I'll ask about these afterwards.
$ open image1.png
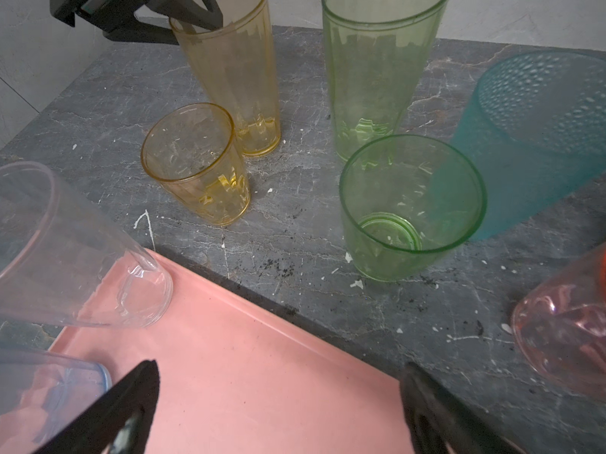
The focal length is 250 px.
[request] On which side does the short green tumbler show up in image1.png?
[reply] right
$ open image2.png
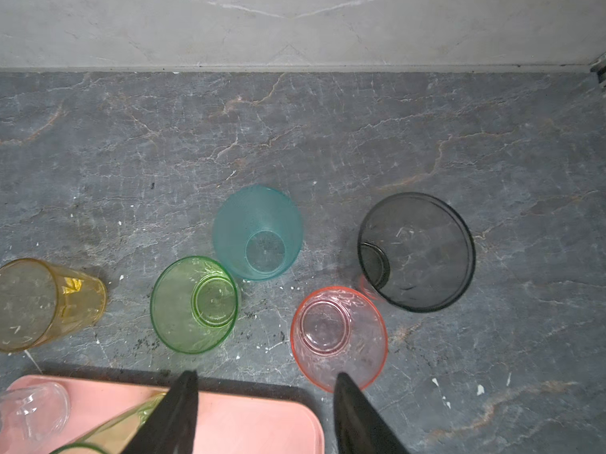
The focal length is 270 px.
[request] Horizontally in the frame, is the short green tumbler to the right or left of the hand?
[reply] left
